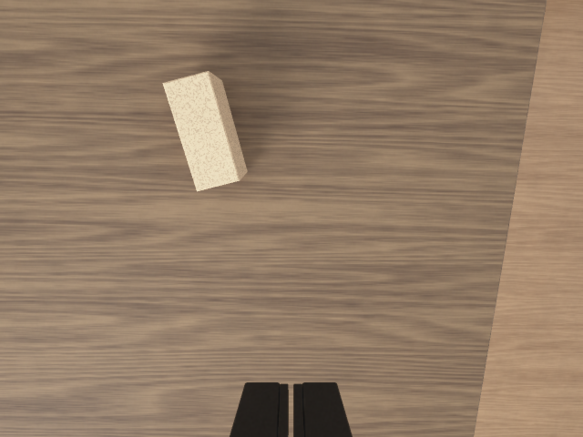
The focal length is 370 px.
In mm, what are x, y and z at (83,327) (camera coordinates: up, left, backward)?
(-99, 189, -335)

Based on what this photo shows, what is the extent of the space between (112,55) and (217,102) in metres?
0.108

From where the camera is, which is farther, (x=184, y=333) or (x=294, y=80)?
(x=184, y=333)

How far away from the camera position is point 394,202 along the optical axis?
1.019 ft

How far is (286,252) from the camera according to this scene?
12.60 inches

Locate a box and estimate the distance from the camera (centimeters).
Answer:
(206, 129), 24.3 centimeters

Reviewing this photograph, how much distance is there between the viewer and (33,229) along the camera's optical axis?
1.025 ft

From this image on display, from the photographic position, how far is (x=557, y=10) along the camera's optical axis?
95.0cm

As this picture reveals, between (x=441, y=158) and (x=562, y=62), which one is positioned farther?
(x=562, y=62)

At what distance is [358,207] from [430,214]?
0.203 ft

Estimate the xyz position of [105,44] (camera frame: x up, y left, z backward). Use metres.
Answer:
(0.132, 0.140, -0.278)

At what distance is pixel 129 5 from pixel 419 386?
408 mm

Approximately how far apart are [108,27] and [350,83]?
0.611 feet

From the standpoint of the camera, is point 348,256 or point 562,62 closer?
point 348,256

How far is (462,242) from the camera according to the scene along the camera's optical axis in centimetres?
32.0

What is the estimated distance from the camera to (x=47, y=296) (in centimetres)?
32.7

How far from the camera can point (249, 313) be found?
1.095ft

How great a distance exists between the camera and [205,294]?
0.329 m
